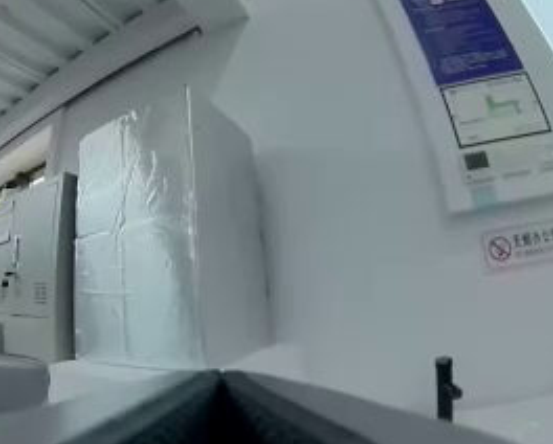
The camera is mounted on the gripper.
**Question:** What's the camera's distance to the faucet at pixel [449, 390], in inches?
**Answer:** 27.2

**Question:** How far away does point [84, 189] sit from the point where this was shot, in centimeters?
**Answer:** 80.2

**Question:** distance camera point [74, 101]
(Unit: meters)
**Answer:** 1.634

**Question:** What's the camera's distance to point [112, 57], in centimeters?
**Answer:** 140.6

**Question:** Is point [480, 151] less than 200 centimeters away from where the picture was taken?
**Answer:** Yes

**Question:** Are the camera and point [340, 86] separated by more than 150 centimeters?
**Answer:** No

